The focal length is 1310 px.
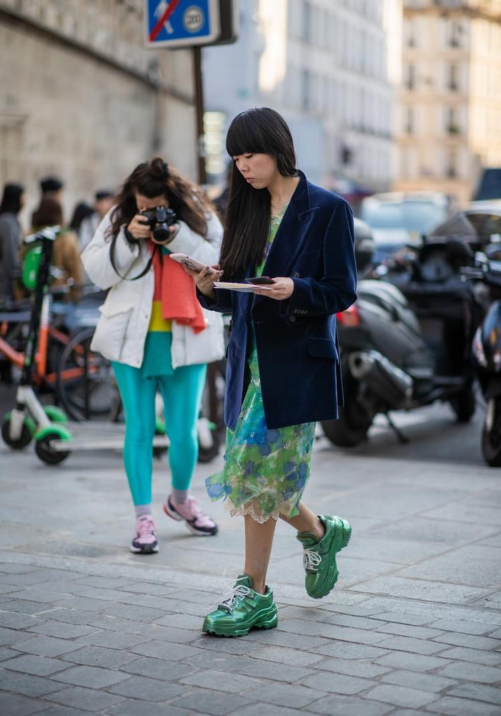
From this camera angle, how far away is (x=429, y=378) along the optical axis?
9.34 metres

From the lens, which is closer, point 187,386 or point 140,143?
point 187,386

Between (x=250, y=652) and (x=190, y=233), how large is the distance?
2474 mm

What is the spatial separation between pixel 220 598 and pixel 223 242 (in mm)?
1347

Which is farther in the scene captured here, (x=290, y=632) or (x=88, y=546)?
(x=88, y=546)

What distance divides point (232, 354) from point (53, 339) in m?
6.14

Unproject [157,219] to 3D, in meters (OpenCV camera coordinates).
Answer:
(-0.43, -0.63, 5.98)

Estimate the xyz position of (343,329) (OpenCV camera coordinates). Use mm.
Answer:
(627, -189, 8797)

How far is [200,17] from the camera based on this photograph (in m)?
8.19

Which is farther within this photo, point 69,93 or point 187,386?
point 69,93

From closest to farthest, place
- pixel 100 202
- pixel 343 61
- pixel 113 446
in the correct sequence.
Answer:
pixel 113 446 → pixel 100 202 → pixel 343 61

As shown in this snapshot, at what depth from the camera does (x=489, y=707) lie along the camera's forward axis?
12.0 ft

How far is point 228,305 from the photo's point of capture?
4.67 m

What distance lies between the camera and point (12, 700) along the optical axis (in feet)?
12.4

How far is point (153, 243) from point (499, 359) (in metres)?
2.86

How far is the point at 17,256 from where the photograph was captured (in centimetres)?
1224

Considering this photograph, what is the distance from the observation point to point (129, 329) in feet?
19.7

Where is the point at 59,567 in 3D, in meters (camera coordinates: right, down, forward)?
(-0.80, 0.88, 5.49)

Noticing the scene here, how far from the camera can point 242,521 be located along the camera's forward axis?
21.5 ft

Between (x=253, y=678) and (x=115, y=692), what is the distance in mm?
418

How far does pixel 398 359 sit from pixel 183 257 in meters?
4.82

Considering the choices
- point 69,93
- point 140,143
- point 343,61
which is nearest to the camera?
point 69,93

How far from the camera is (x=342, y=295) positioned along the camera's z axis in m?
4.45
